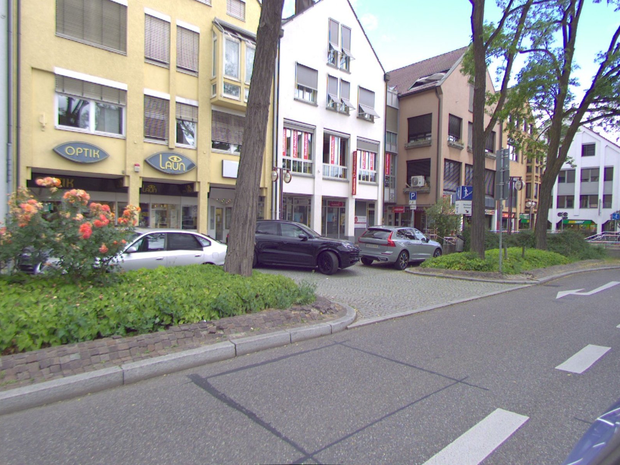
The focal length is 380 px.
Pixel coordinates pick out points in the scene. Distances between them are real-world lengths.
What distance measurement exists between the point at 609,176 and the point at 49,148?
63.4 metres

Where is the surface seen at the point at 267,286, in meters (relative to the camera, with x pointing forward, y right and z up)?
(6.47, -0.72, -0.87)

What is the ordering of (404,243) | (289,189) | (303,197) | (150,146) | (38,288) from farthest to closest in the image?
(303,197) > (289,189) > (150,146) > (404,243) > (38,288)

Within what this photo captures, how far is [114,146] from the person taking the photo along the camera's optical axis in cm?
1572

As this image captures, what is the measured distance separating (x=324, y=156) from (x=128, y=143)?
13944 mm

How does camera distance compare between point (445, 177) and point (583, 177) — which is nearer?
point (445, 177)

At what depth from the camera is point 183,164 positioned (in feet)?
57.5

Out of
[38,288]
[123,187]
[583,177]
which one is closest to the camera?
[38,288]

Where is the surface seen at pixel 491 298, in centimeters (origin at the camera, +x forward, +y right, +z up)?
(876, 407, -143)

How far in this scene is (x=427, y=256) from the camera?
14.5 m

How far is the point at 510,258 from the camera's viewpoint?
45.0ft

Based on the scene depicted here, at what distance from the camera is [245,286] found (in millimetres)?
6177

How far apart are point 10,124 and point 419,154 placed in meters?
25.1

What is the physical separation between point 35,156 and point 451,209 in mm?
22133

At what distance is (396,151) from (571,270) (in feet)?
60.5

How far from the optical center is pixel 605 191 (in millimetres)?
49783

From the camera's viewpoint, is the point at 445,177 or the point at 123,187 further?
the point at 445,177

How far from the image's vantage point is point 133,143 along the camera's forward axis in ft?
52.9

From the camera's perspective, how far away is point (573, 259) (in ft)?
52.1

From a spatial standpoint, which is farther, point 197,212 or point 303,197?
point 303,197

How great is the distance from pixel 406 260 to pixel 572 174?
49150 mm

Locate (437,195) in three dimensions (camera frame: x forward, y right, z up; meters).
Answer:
(28.54, 9.36, 2.62)

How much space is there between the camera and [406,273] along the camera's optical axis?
1328cm
